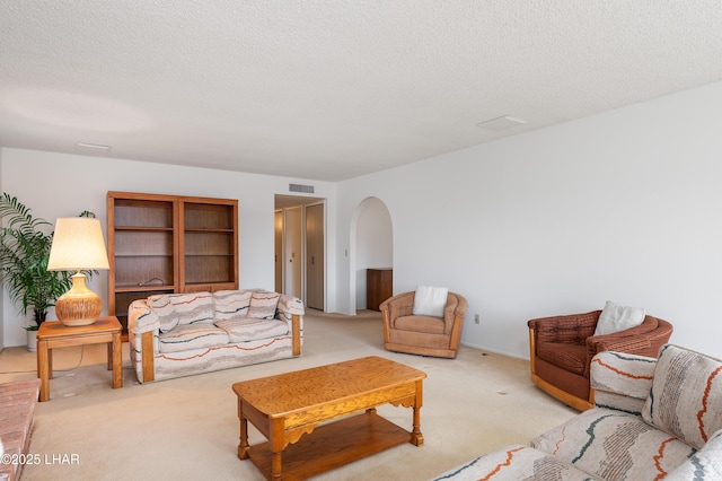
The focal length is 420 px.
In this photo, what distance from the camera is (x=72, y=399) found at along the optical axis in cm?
345

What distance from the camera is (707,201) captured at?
3291 millimetres

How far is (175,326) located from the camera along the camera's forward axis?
4.46 m

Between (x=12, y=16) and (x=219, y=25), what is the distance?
1.05 m

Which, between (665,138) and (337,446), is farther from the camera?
(665,138)

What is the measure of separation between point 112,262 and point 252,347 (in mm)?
2315

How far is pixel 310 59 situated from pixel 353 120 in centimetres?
134

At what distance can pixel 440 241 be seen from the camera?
18.3ft

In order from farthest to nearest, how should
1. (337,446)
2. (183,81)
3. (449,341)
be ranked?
(449,341)
(183,81)
(337,446)

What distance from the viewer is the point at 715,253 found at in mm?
3240

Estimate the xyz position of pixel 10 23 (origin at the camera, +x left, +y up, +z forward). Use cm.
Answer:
(188, 116, 226)

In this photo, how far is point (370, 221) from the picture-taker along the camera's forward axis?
8.06m

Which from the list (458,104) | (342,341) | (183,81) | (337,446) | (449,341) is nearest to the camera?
(337,446)

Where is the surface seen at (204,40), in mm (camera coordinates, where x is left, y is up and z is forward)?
(907, 1162, 2443)

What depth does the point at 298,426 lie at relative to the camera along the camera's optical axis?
7.20 ft

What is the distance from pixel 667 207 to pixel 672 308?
841mm

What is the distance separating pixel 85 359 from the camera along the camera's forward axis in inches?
184

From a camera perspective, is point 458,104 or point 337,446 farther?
point 458,104

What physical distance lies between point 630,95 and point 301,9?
2.83 meters

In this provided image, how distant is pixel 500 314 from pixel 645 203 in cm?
189

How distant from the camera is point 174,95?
3.32m

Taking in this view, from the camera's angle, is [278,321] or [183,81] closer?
[183,81]

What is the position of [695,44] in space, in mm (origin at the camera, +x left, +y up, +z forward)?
(-2055, 1203, 2586)
